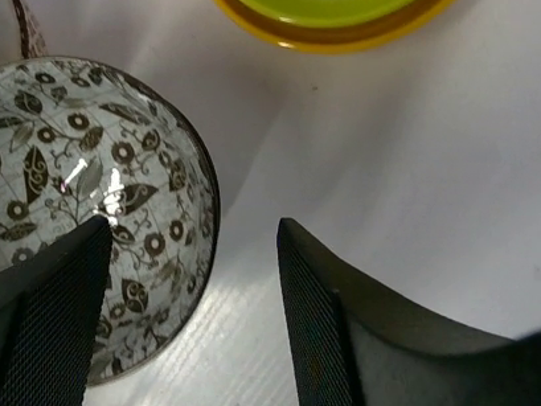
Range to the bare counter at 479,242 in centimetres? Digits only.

24.6

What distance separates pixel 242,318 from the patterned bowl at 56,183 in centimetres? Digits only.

11.4

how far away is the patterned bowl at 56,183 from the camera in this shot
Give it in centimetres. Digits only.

21.9

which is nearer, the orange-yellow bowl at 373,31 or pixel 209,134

orange-yellow bowl at 373,31

